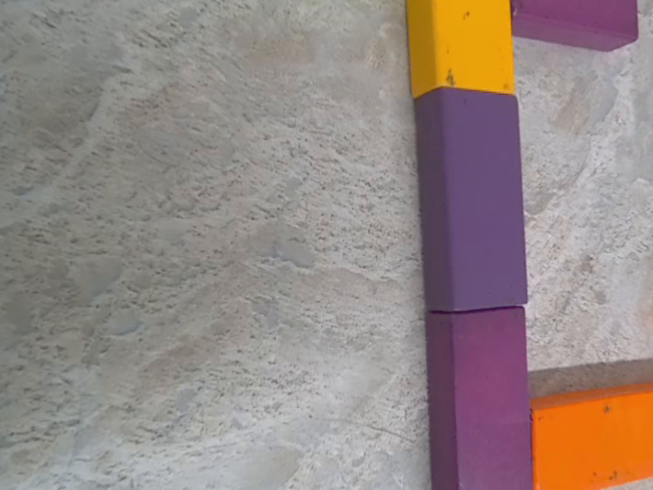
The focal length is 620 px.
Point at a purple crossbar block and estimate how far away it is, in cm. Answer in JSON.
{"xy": [470, 140], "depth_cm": 17.6}
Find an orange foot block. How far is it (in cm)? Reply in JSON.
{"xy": [612, 436], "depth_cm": 20.4}
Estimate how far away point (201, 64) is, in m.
0.152
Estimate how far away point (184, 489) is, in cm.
14.8
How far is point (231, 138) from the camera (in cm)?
15.5
